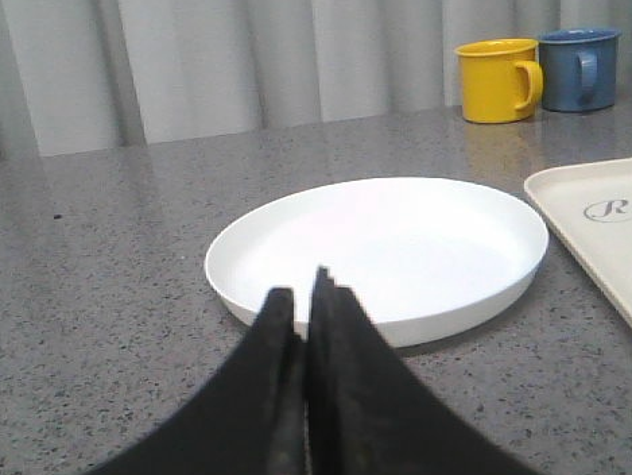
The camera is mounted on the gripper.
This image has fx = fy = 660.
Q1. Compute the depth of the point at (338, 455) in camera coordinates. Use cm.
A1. I'd estimate 8.0 cm.

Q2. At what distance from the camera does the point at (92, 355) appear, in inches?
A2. 12.9 in or so.

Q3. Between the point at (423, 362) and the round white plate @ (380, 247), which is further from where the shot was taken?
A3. Farther: the round white plate @ (380, 247)

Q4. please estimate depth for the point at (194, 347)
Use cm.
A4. Roughly 32.2 cm from the viewpoint.

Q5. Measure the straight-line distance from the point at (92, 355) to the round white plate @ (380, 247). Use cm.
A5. They're about 17.1 cm apart.

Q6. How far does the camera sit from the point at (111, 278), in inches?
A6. Depth: 16.1 in.

